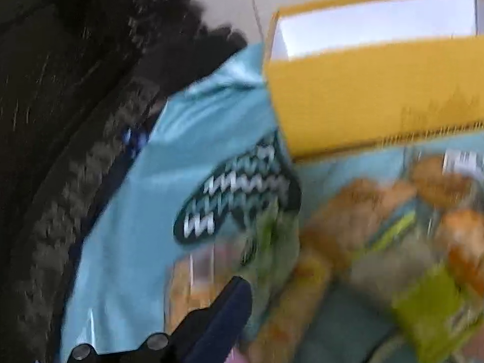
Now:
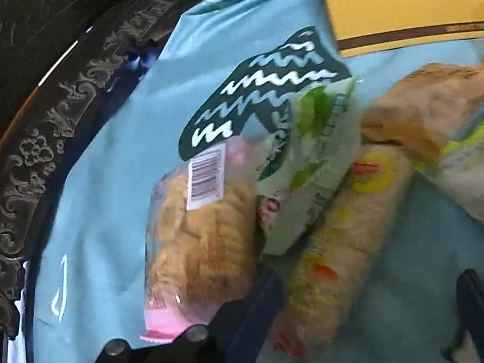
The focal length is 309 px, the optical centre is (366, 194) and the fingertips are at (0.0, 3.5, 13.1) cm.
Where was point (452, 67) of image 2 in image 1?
[369, 188]
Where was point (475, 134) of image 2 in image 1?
[379, 243]
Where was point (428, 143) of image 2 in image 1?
[343, 253]
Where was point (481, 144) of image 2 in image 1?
[381, 252]
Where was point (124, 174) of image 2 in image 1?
[131, 248]
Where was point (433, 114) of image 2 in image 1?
[350, 230]
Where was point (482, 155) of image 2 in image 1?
[379, 261]
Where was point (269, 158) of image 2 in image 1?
[242, 258]
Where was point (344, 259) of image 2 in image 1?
[290, 326]
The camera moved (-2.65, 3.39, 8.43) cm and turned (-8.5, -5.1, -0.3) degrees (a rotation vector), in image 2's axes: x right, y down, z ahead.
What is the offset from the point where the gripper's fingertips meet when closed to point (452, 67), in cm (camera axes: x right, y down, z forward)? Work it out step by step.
In image 1: (369, 188)
Lens distortion: too large to triangulate
Depth ~ 17.2 cm
Right of the camera ~ 5.2 cm
Down from the camera ~ -7.7 cm
From the fingertips = (right, down, depth) - fingertips = (5.2, -7.7, 17.2) - (0.0, 3.5, 13.1) = (5.2, -11.2, 4.1) cm
Between the fingers? no
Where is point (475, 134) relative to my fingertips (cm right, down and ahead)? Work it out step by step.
In image 1: (379, 243)
Lens distortion: too large to triangulate
Depth ~ 15.5 cm
Right of the camera ~ 5.8 cm
Down from the camera ~ -3.2 cm
From the fingertips = (right, down, depth) - fingertips = (5.8, -3.2, 15.5) - (0.0, 3.5, 13.1) = (5.8, -6.7, 2.4) cm
Between the fingers? no
